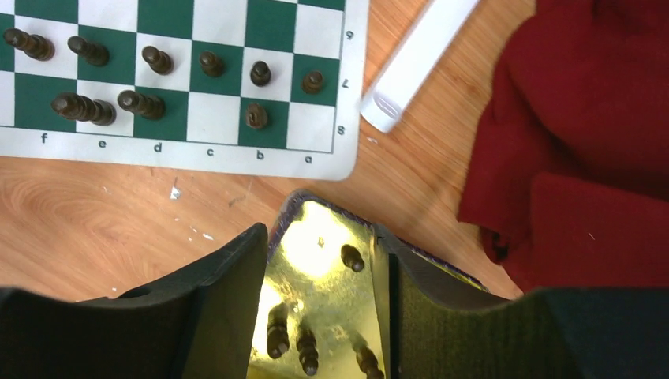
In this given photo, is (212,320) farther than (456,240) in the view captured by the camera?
No

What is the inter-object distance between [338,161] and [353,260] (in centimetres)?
8.0

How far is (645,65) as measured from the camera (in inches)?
7.40

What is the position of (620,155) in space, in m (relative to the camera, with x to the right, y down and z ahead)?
(0.163, -0.018, 0.189)

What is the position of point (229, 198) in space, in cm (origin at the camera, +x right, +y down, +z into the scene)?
(-7.9, 0.9, 26.3)

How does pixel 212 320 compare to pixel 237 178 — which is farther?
pixel 237 178

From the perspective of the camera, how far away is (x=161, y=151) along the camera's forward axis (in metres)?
0.249

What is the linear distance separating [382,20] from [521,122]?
13.7 cm

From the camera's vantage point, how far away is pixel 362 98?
0.899 ft

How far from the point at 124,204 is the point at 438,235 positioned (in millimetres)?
255

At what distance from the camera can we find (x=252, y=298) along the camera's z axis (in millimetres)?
119

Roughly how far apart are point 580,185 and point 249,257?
16.7 cm

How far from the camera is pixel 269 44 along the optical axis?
256 millimetres

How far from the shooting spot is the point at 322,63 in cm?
26.4

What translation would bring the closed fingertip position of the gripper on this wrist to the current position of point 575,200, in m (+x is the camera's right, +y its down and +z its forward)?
(0.129, -0.013, 0.020)

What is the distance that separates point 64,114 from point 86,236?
98 mm

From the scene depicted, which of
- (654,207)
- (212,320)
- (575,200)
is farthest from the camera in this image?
(575,200)

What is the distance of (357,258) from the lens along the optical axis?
10.62 inches

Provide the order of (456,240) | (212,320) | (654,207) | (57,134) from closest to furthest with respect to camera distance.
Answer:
(212,320)
(654,207)
(57,134)
(456,240)

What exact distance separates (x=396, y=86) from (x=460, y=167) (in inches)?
3.77

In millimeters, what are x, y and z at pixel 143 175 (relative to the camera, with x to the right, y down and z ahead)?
(-139, -9, 250)

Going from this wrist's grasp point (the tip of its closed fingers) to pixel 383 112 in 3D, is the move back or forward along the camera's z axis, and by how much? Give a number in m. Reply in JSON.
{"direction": "forward", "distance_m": 0.099}

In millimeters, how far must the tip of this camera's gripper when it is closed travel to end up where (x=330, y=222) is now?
129

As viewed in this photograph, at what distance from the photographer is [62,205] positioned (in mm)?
242

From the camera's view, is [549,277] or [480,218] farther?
[480,218]

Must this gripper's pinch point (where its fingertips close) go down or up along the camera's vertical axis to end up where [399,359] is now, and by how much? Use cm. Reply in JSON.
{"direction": "down", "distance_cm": 2.5}

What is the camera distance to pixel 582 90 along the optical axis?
21.5 cm
